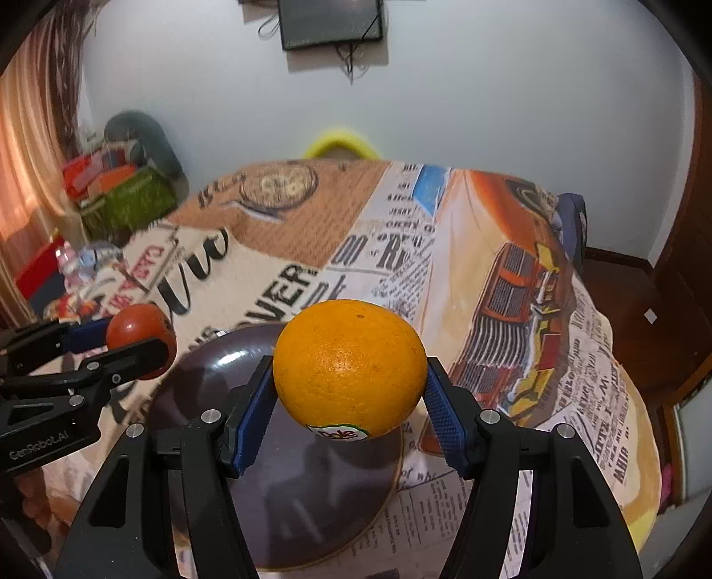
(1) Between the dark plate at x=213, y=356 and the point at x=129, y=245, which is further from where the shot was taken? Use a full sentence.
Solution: As for the point at x=129, y=245 and the dark plate at x=213, y=356, the farther away is the point at x=129, y=245.
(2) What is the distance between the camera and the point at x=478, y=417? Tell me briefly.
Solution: The point at x=478, y=417 is at a depth of 0.072 metres.
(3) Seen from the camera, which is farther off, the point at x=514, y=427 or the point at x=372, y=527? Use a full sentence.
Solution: Checking the point at x=514, y=427 against the point at x=372, y=527, the farther from the camera turns out to be the point at x=372, y=527.
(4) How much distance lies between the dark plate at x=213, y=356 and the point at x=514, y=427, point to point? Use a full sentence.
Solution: The segment joining the dark plate at x=213, y=356 and the point at x=514, y=427 has a length of 0.220 metres.
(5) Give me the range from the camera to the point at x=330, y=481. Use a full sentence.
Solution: The camera is separated from the point at x=330, y=481 by 0.147 metres.
